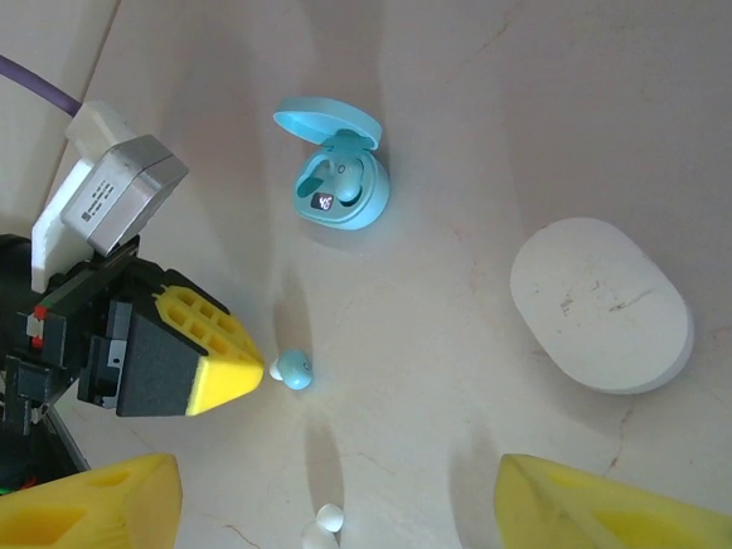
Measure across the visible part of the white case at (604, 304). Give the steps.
Actual size ≈ 4.0 cm
Endpoints: (547, 354), (654, 262)
Apparent size = sqrt((654 - 547)^2 + (354 - 262)^2) = 141 px
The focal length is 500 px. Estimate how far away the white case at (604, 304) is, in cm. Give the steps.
Distance = focal length * actual size / apparent size = 500 * 4.0 / 141 = 14.2 cm
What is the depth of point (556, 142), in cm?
19.6
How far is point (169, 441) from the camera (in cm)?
32.6
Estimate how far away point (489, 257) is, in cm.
20.4
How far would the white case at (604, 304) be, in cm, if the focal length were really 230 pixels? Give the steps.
Distance = focal length * actual size / apparent size = 230 * 4.0 / 141 = 6.5 cm
